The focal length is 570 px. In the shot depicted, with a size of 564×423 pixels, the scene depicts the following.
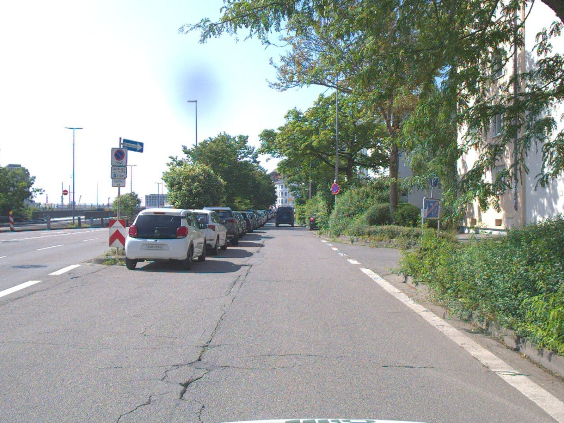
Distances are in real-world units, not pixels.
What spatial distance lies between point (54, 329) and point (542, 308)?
19.1 feet

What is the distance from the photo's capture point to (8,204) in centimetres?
6619

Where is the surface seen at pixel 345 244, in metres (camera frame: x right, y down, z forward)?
(2.93, 1.45, 26.11)

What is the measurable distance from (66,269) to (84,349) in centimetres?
856

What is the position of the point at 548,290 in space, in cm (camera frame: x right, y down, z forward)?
(283, 80, 597)

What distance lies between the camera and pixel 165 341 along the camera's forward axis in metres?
6.68

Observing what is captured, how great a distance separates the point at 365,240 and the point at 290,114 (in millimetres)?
16592

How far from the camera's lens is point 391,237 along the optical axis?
82.0ft

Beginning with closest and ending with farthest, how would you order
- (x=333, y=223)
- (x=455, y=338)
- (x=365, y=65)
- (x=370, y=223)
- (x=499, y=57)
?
(x=455, y=338) < (x=499, y=57) < (x=365, y=65) < (x=370, y=223) < (x=333, y=223)

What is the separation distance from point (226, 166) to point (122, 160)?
3303 cm

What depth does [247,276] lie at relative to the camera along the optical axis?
13.3m

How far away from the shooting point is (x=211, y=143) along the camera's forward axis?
5036cm

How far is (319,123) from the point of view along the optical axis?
35.7m

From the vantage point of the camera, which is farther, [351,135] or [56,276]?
[351,135]

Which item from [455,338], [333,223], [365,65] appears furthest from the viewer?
[333,223]

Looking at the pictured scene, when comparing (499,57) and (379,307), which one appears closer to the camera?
(499,57)

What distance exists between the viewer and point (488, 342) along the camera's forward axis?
21.8 feet

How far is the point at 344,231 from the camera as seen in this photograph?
29.8 m

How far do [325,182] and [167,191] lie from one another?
966 centimetres

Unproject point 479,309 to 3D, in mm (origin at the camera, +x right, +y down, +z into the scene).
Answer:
(2772, 1314, 7922)

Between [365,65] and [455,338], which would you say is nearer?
[455,338]

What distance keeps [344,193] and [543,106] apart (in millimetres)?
26658

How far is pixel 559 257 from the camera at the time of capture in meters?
5.71
